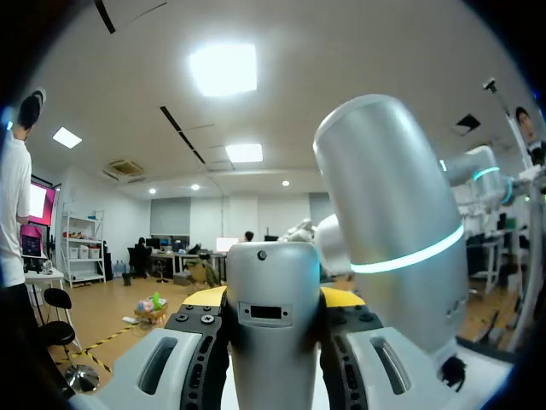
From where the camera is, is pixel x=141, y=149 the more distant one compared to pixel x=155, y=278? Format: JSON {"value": false}
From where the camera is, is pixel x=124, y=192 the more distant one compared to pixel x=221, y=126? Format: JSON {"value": true}
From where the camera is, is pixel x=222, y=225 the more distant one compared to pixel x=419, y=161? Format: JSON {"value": true}
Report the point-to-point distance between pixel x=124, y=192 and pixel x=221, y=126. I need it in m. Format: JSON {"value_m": 4.0}
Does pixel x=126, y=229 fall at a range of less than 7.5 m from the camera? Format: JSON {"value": true}
